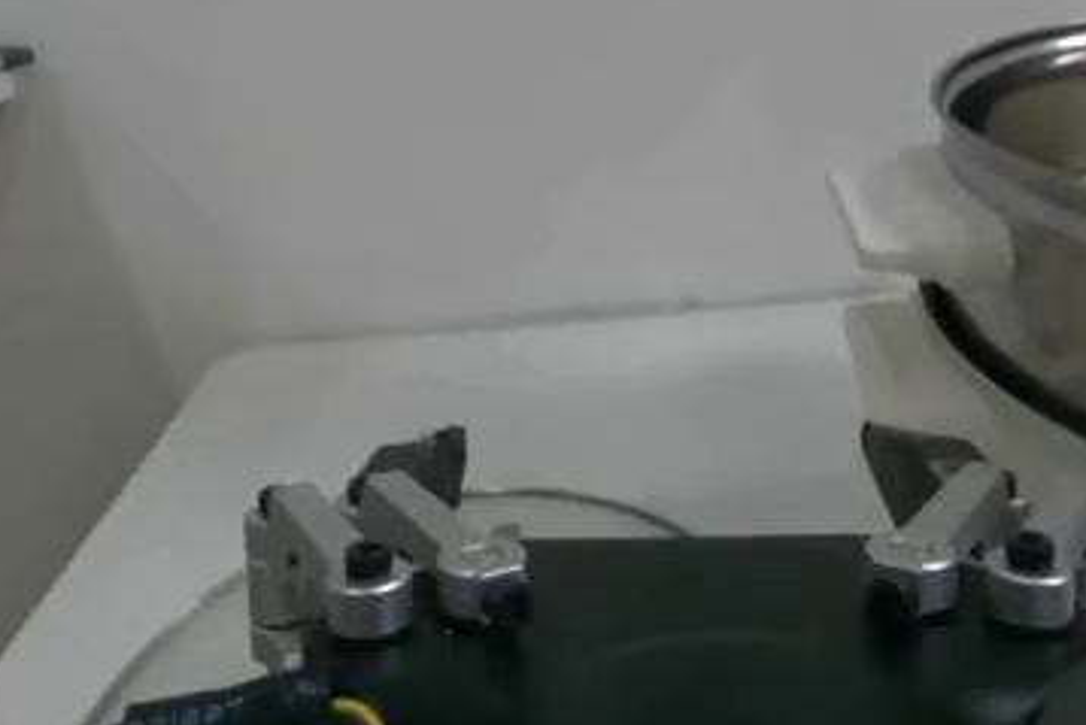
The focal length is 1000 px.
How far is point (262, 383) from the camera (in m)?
0.663
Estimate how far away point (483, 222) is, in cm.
68.5
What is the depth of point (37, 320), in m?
0.712
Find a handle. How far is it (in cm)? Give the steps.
Pixel: (920, 225)
Endpoints: (858, 249), (980, 205)
Size in pixels = √((980 − 858)² + (249 − 205)²) = 130 px
Real size ≈ 4.1 cm
Depth = focal length × real size / size in pixels = 1000 × 4.1 / 130 = 31.5 cm
